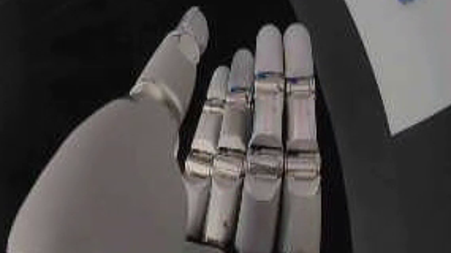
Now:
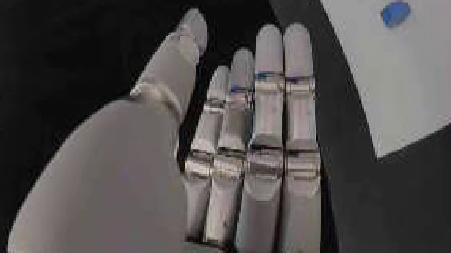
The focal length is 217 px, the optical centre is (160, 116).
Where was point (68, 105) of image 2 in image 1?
[78, 91]
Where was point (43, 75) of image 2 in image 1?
[52, 62]
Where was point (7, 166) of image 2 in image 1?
[17, 154]
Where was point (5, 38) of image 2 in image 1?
[13, 27]
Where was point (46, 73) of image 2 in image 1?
[55, 60]
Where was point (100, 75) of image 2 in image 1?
[110, 60]
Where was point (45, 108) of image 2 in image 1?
[54, 94]
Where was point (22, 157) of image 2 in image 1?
[33, 144]
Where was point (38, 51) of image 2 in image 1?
[47, 38]
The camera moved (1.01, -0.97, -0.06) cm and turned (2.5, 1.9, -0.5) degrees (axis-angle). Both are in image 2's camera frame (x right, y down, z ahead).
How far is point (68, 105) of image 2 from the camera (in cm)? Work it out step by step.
Same point in image 1: (78, 91)
Lens distortion: too large to triangulate
Estimated depth ≈ 67.2 cm
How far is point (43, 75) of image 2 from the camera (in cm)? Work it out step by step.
Same point in image 1: (52, 62)
Lens distortion: too large to triangulate
Estimated depth ≈ 73.2 cm
